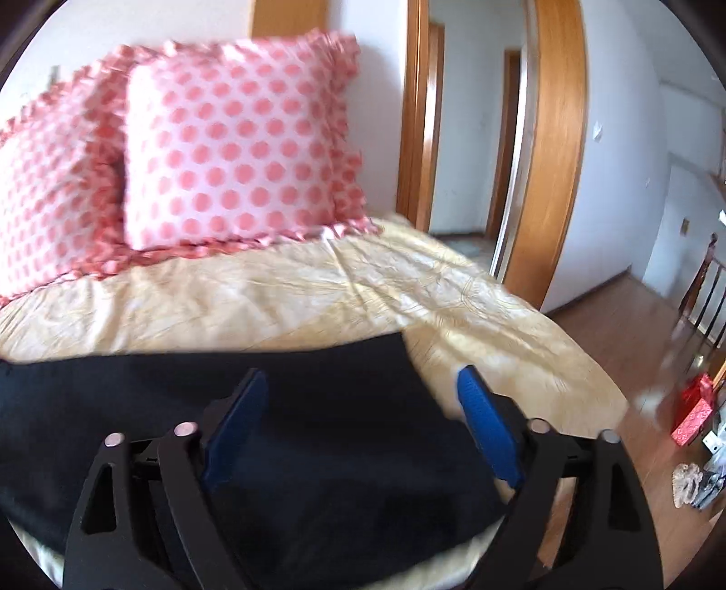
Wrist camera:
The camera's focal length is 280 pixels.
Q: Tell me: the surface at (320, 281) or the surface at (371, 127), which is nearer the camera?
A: The surface at (320, 281).
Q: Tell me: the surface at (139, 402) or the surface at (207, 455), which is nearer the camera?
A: The surface at (207, 455).
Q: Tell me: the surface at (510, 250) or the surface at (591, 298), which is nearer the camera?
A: The surface at (510, 250).
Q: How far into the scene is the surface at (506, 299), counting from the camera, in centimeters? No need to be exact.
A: 28 centimeters.
